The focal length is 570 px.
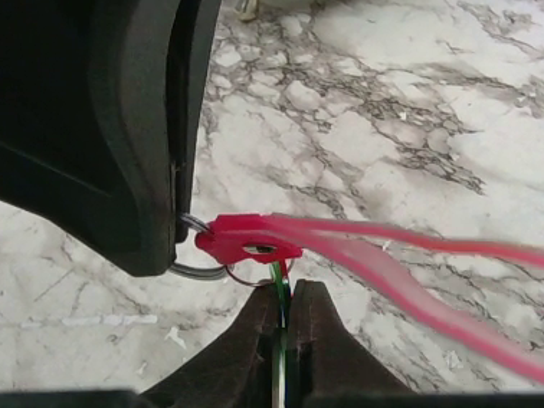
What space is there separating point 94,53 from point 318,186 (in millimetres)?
317

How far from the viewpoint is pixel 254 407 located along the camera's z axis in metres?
0.071

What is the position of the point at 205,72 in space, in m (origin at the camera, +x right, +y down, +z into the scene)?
(-0.013, -0.026, 0.113)

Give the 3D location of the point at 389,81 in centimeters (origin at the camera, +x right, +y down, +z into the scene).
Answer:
(9.2, -9.6, 44.2)

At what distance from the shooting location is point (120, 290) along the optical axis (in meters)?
0.365

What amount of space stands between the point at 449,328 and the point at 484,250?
0.170 ft

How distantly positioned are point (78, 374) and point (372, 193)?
211 mm

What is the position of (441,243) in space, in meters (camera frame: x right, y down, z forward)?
(0.100, 0.023, 0.328)

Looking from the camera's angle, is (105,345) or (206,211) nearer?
(105,345)

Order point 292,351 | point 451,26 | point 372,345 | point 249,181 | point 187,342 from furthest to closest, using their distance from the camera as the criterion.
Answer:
point 451,26 > point 249,181 > point 187,342 > point 372,345 > point 292,351

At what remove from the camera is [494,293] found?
30.9 centimetres

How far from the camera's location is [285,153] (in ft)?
1.357

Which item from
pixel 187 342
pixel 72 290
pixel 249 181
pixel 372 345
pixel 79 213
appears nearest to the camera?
pixel 79 213

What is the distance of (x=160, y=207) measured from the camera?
118mm

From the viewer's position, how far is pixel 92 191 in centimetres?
11.8

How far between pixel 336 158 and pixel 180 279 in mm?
136

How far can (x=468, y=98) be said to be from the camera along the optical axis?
41.2 centimetres

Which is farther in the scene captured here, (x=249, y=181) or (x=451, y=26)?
(x=451, y=26)

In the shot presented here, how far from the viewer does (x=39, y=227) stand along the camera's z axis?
0.417 meters

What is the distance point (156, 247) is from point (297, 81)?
1.156ft

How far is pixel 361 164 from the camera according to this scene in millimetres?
391

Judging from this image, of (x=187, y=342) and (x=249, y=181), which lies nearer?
(x=187, y=342)

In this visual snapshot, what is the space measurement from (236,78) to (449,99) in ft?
0.580
